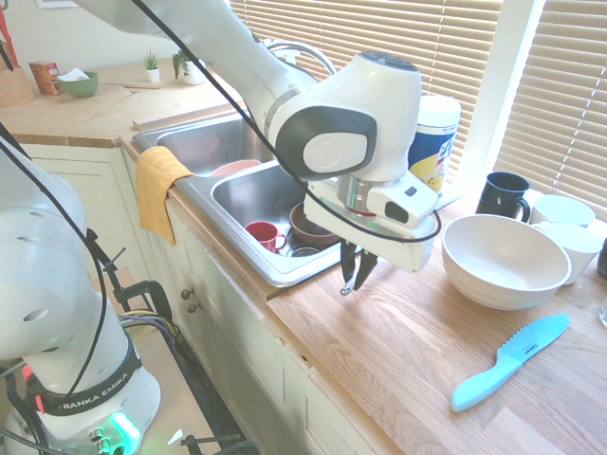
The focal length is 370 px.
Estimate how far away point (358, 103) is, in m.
0.384
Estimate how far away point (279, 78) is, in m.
0.442
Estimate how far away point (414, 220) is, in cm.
43.7
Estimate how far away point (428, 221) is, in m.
0.470
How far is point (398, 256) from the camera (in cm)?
49.5
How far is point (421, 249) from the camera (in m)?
0.462
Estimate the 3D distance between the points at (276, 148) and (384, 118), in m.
0.119
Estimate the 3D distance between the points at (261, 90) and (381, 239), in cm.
24.3
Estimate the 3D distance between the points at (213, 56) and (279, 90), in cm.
7.9
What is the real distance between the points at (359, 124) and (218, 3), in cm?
18.5
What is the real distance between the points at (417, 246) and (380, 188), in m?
0.087
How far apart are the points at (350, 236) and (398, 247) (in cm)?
7.7
